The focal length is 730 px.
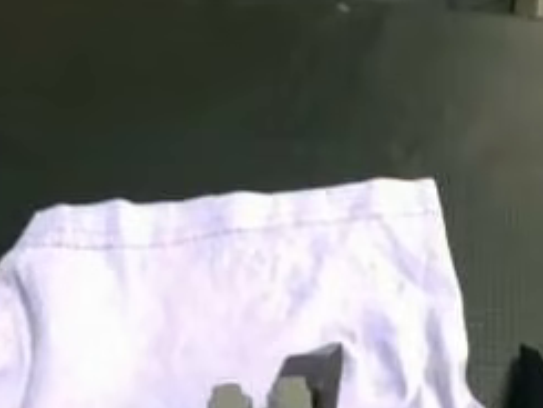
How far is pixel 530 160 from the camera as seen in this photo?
0.288 metres

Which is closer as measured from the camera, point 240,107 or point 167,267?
point 167,267

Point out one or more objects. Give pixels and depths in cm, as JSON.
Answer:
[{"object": "sleeve", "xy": [242, 296], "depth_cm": 25.7}]

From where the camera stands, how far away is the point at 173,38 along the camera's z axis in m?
0.381

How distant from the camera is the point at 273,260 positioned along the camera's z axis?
26.6 cm

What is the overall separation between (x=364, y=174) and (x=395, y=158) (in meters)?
0.016

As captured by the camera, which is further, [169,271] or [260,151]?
[260,151]

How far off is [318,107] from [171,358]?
0.137 meters

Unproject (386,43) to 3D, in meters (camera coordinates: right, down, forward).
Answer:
(0.058, -0.080, 0.359)

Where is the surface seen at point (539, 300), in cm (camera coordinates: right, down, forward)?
(9.2, 3.3, 23.9)

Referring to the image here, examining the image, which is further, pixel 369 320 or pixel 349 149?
pixel 349 149

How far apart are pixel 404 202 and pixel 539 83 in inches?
4.01

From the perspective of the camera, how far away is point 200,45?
0.374 metres

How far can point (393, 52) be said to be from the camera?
13.87 inches

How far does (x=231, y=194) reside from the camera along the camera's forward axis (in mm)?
292

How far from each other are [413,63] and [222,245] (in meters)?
0.138

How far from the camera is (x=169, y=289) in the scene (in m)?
0.263

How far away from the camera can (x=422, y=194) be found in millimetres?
280
